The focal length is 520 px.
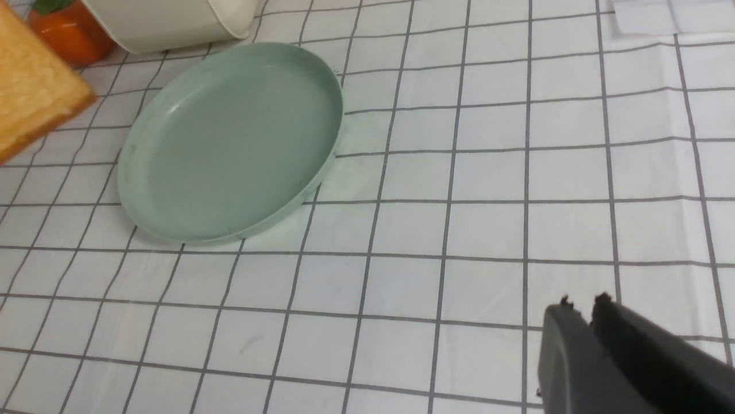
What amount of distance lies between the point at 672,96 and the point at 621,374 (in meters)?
0.301

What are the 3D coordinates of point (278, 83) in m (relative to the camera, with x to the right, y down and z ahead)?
(-0.084, -0.111, 0.437)

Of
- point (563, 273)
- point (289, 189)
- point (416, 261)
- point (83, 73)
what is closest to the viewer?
point (563, 273)

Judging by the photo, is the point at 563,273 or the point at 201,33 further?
the point at 201,33

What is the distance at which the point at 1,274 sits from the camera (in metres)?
0.421

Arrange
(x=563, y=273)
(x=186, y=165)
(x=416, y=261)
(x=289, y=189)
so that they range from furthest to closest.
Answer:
(x=186, y=165) > (x=289, y=189) > (x=416, y=261) > (x=563, y=273)

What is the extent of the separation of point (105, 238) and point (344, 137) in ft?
0.665

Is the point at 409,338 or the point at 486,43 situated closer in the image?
the point at 409,338

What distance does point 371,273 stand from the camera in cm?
32.7

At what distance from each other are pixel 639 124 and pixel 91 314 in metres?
0.392

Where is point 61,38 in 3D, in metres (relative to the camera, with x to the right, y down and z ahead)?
(-0.297, -0.166, 0.488)

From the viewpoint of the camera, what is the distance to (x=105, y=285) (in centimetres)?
38.4

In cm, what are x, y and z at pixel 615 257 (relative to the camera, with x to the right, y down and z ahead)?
(13.1, 2.3, 29.0)

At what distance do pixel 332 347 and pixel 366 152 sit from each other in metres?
0.142

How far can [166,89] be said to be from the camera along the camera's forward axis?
0.454m

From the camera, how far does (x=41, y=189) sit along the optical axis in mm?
461

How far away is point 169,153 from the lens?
1.411ft

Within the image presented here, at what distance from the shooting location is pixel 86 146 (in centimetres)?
47.3

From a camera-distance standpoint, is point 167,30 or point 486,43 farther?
point 167,30

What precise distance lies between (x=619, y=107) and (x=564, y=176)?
0.062 meters

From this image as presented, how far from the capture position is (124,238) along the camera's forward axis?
40.2 centimetres

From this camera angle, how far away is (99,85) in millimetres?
515

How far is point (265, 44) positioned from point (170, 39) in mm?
89
